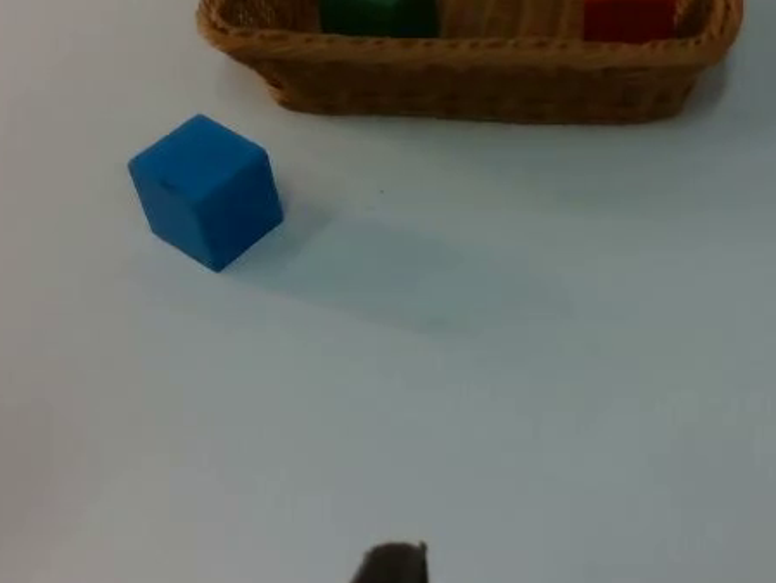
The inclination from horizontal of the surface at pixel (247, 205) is 89°.
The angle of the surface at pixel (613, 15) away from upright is 3°.
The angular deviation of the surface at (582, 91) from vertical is 19°.
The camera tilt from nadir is 43°.
